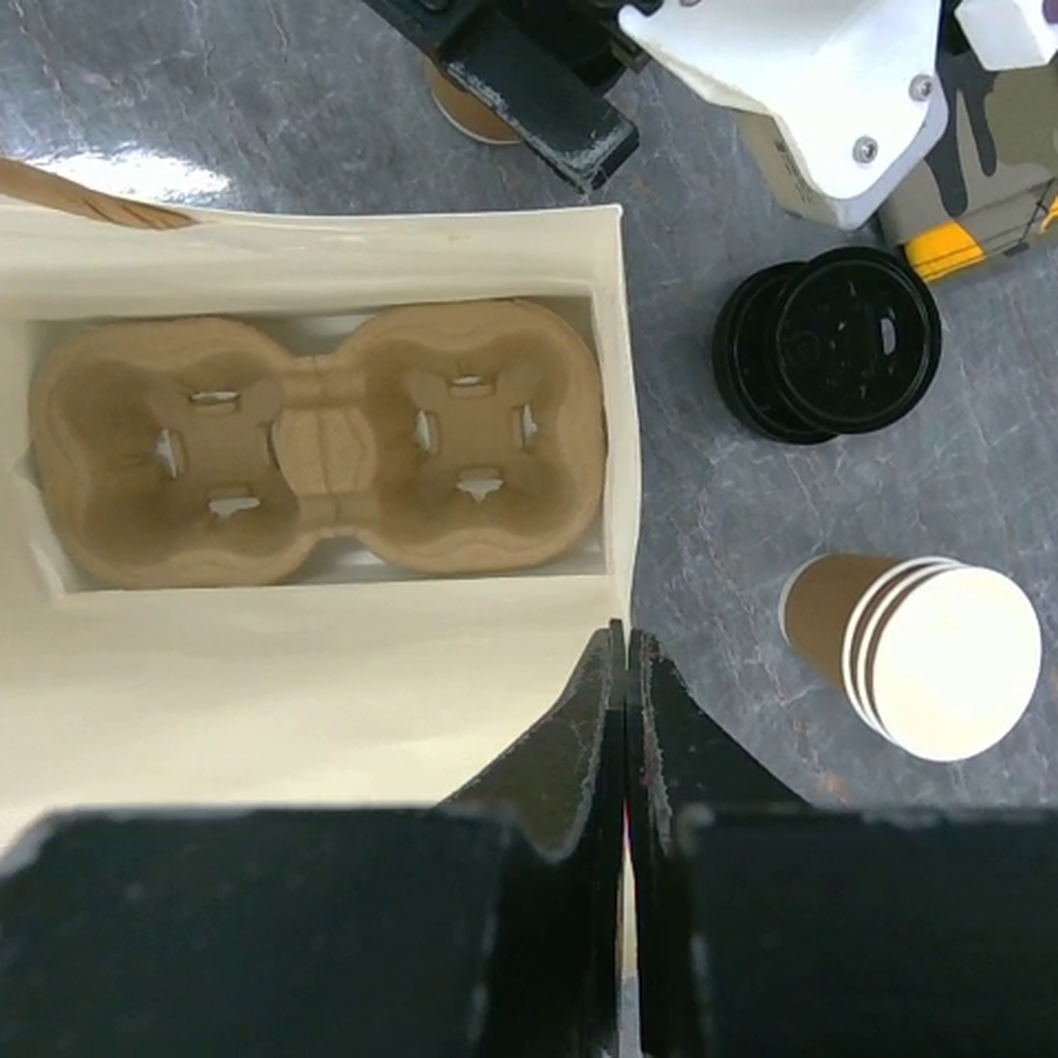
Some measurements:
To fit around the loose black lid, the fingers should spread 8.5 centimeters.
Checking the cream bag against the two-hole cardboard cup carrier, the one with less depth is the cream bag.
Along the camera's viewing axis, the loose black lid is 43.3 centimeters out.
